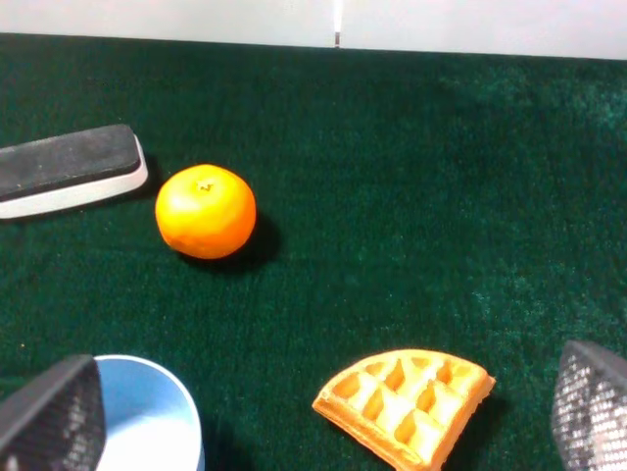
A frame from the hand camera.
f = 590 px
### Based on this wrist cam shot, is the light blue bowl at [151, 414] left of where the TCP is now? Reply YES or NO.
YES.

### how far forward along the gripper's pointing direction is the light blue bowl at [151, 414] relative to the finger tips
21.4 centimetres.

